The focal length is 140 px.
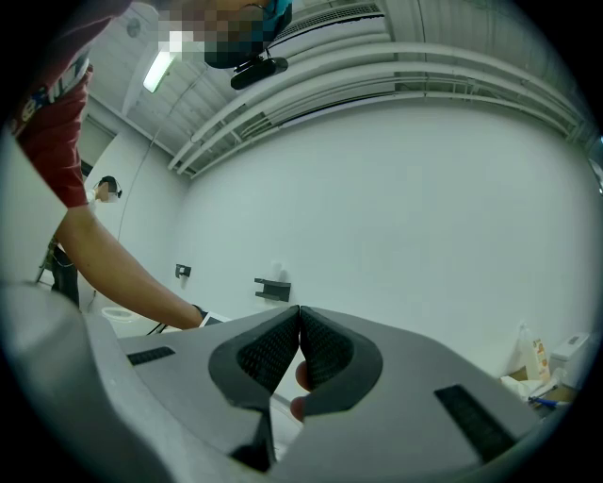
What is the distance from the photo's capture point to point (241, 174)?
129.6cm

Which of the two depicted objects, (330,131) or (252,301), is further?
(330,131)

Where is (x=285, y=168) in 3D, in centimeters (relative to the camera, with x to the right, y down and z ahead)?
(-13.8, -52.3, 102.8)

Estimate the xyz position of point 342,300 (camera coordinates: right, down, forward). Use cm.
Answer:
(16.7, 27.1, 55.8)

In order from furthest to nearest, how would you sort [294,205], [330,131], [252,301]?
[330,131]
[294,205]
[252,301]

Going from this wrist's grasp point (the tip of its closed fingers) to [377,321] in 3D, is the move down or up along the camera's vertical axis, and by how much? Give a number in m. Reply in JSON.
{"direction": "down", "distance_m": 0.282}

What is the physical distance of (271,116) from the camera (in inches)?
45.75

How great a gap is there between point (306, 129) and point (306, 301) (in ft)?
4.53

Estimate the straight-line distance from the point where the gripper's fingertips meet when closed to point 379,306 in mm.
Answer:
542

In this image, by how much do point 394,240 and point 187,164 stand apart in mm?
2734

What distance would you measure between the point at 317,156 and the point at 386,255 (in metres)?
0.80

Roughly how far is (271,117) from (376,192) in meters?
1.30

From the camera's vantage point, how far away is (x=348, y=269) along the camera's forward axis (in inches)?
23.41

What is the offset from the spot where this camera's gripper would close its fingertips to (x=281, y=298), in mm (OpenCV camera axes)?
(-96, 244, 534)

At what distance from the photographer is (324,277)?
2.051 feet

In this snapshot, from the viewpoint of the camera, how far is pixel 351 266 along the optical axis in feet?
1.95

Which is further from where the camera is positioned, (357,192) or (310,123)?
(310,123)

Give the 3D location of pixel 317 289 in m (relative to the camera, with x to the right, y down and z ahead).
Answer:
(0.068, 0.240, 0.618)

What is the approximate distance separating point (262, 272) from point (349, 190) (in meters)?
0.67

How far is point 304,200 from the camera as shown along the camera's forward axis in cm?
83.1

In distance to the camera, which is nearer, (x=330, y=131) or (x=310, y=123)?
(x=330, y=131)

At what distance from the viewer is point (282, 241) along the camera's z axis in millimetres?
795

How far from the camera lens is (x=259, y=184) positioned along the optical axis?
3.564ft

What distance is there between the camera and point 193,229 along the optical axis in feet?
4.47

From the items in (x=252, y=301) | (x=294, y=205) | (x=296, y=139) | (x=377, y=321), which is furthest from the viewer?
(x=296, y=139)

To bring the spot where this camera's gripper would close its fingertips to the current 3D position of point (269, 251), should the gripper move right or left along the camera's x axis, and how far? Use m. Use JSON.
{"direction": "left", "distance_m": 0.184}

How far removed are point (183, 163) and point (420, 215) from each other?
2915mm
